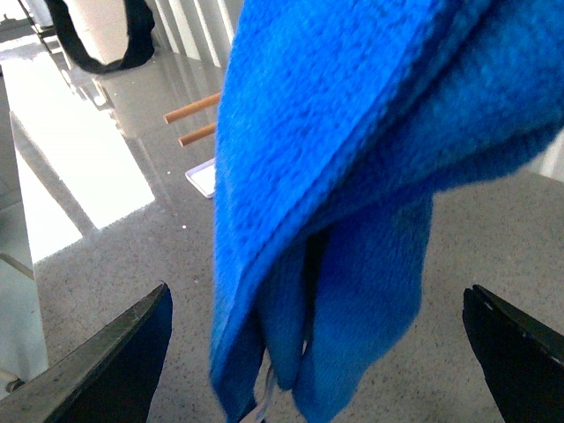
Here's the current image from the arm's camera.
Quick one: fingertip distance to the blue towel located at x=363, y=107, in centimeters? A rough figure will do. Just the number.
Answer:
6
